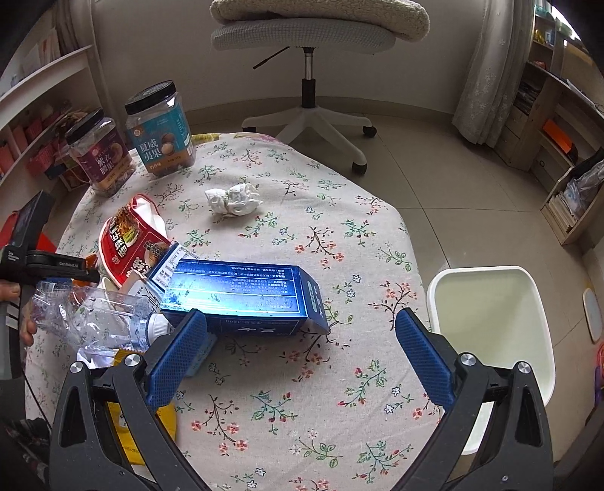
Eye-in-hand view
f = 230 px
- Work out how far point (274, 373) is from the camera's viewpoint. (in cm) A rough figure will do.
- 18 centimetres
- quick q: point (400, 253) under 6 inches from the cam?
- No
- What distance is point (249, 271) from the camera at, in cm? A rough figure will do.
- 19 centimetres
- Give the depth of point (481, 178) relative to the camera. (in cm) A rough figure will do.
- 81 centimetres
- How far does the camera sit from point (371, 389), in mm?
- 173 millimetres
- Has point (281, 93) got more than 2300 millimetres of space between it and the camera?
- No
